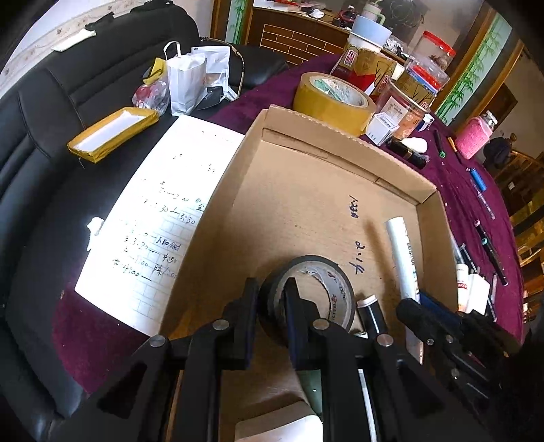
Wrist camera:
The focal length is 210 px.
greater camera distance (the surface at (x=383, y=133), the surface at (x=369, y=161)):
the surface at (x=383, y=133)
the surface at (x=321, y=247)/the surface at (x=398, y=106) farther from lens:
the surface at (x=398, y=106)
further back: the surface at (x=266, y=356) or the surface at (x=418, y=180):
the surface at (x=418, y=180)
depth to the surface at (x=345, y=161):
7.4 in
